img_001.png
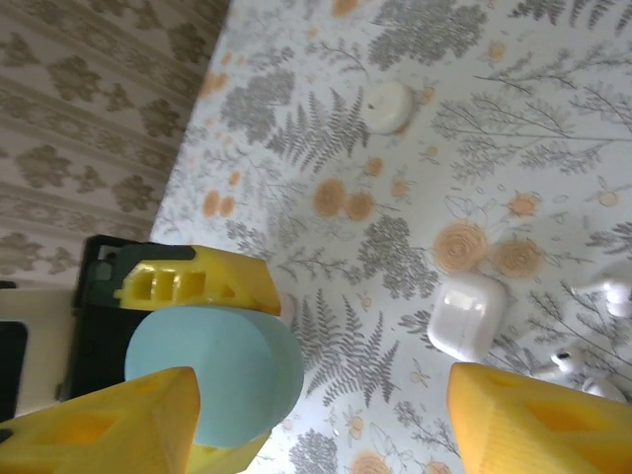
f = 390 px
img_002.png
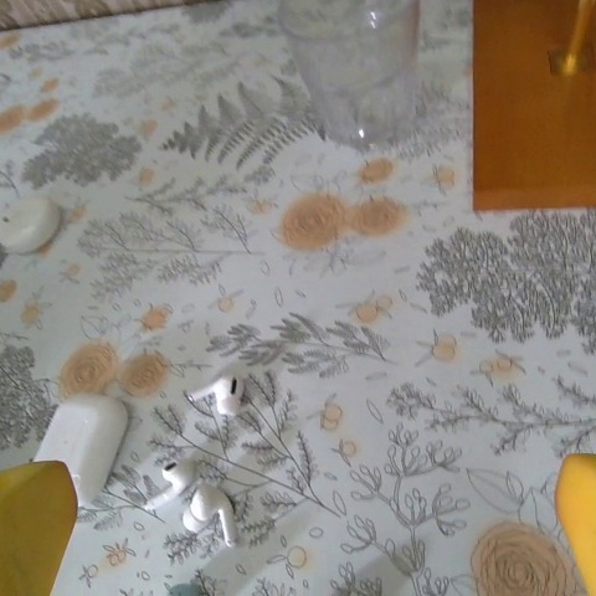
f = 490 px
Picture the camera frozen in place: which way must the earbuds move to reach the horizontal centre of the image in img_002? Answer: Right.
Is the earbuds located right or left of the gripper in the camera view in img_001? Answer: Right.
